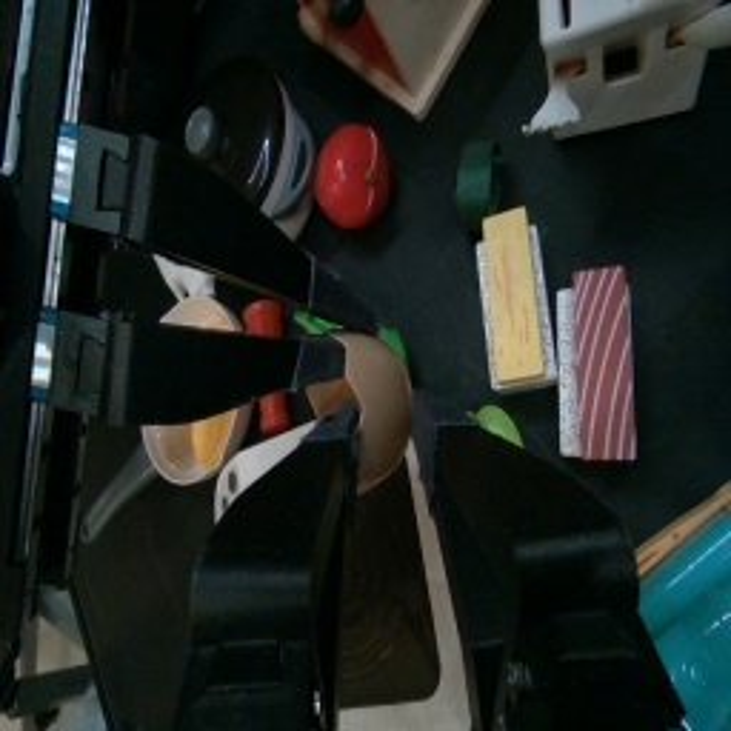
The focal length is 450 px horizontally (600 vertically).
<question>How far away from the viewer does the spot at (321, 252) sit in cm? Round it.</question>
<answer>35 cm</answer>
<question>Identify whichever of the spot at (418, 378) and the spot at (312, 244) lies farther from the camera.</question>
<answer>the spot at (312, 244)</answer>
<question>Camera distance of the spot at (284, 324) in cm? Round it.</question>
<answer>36 cm</answer>
